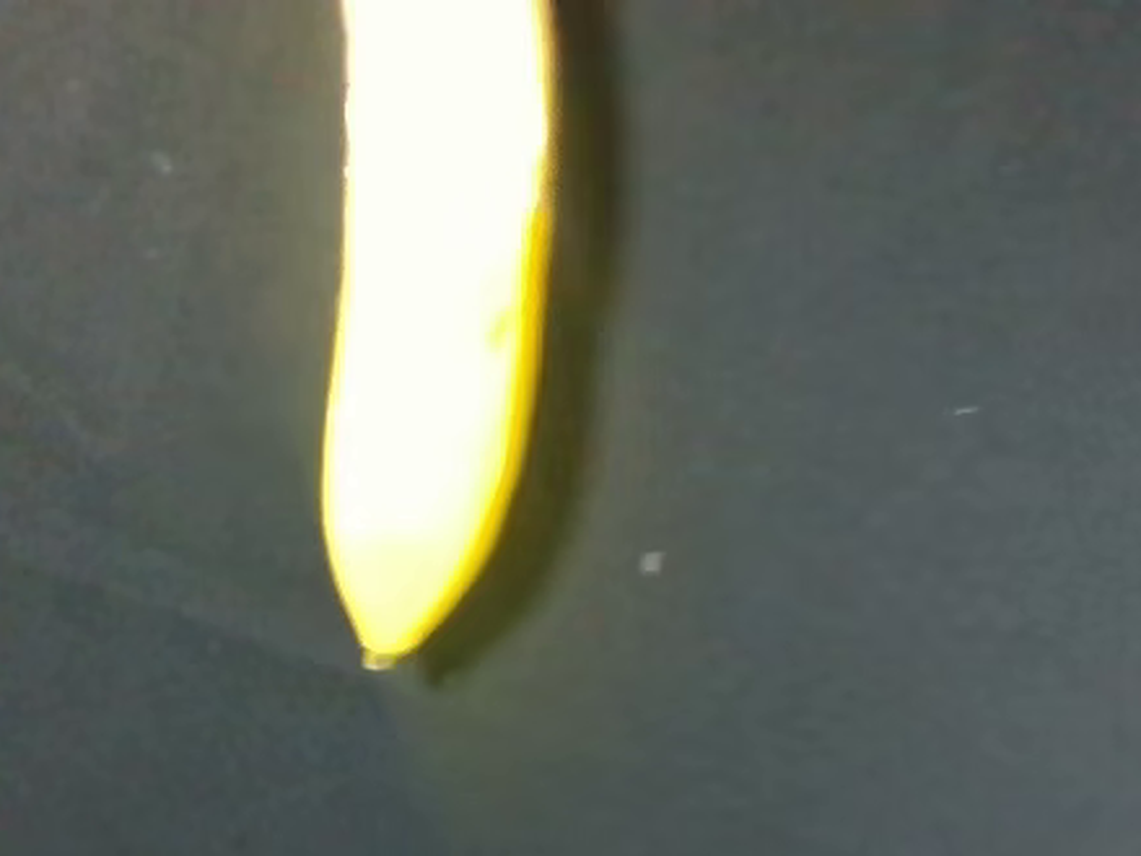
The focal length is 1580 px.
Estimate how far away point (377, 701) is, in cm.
30.0
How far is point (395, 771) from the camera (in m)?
0.30
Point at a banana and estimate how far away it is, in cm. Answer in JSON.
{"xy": [449, 115], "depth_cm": 24.9}
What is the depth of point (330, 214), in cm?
29.2
